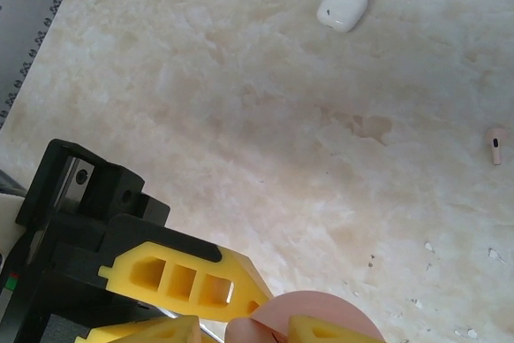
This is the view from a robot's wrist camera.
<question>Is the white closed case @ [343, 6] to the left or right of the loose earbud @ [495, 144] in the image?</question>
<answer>left</answer>
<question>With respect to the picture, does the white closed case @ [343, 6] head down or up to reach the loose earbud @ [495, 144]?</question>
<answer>down</answer>
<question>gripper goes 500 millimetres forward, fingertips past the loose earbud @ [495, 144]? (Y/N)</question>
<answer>Y.</answer>
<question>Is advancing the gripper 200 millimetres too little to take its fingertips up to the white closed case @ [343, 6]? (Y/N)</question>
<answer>Y.</answer>
